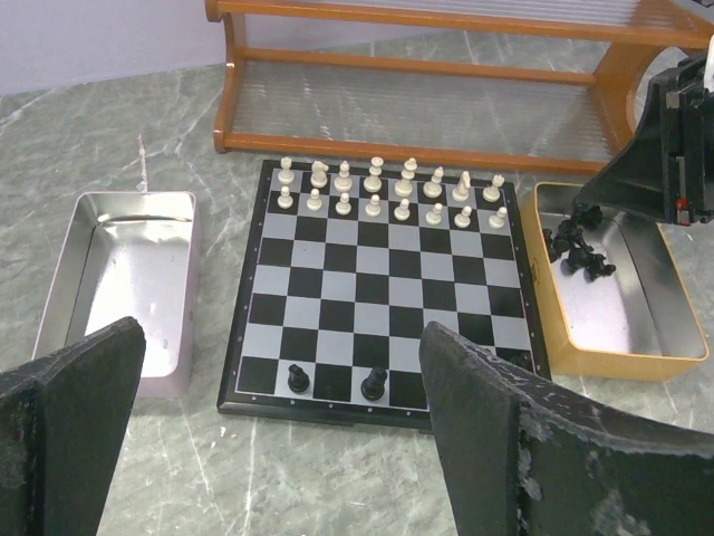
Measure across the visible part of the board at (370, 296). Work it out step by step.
Real span ≈ 27.9 cm
Edges: (238, 287), (535, 309)
Apparent span = √((535 − 238)² + (309 − 287)²) = 298 px
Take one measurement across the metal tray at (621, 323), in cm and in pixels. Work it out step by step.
Real span ≈ 13.2 cm
Edges: (538, 294), (675, 267)
Apparent span = √((675 − 538)² + (294 − 267)²) = 140 px
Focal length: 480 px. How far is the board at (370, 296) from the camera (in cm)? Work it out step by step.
Distance from the camera = focal length × real span / apparent span = 480 × 27.9 / 298 = 44.9 cm
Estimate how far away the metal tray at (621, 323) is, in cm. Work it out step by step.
Distance from the camera = focal length × real span / apparent span = 480 × 13.2 / 140 = 45.3 cm
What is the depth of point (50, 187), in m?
0.54
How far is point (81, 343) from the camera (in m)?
0.12
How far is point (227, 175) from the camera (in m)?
0.55
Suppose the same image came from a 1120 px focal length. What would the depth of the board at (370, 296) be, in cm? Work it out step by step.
Distance from the camera = focal length × real span / apparent span = 1120 × 27.9 / 298 = 104.9 cm
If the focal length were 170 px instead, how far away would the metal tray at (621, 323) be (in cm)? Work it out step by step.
Distance from the camera = focal length × real span / apparent span = 170 × 13.2 / 140 = 16.0 cm
